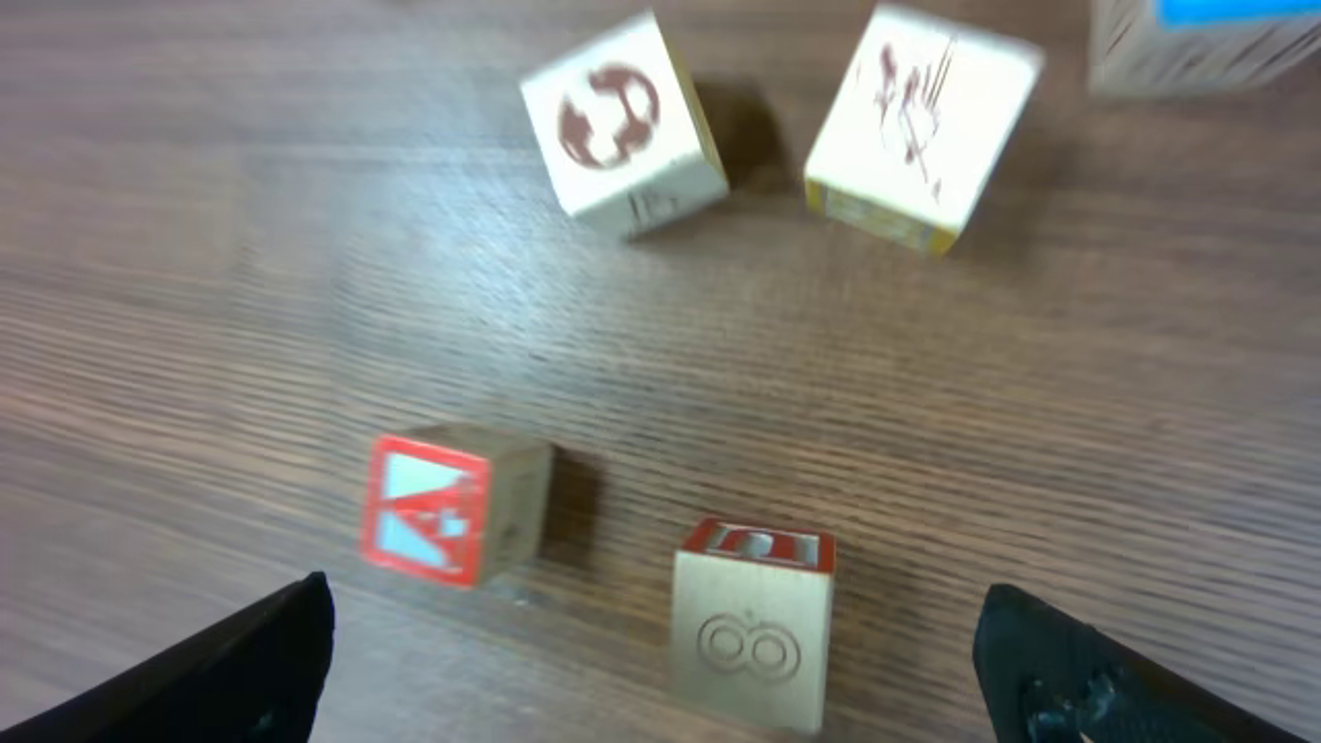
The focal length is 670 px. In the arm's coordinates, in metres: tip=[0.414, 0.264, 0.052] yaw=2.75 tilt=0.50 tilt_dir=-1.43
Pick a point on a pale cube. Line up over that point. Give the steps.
Pale cube: at (754, 622)
Going straight down, the gripper lands at: (699, 554)
Offset right in the picture ~ 0.010 m
Offset up in the picture ~ -0.011 m
Picture right, in the arm's axes = (cos(yaw), sin(yaw)) = (cos(2.75), sin(2.75)) = (-0.924, 0.382)
Picture up, in the arm's axes = (-sin(yaw), cos(yaw)) = (-0.382, -0.924)
Move = offset right * picture right + offset up * picture up = 0.010 * (-0.924, 0.382) + (-0.011) * (-0.382, -0.924) = (-0.005, 0.014) m
Goal = tip + move = (0.414, 0.264) + (-0.005, 0.014) = (0.409, 0.278) m
Distance to move = sqrt((-0.005)**2 + 0.014**2) = 0.015 m
Lined up before moving (within 0.02 m)? 0.015 < 0.02, so yes
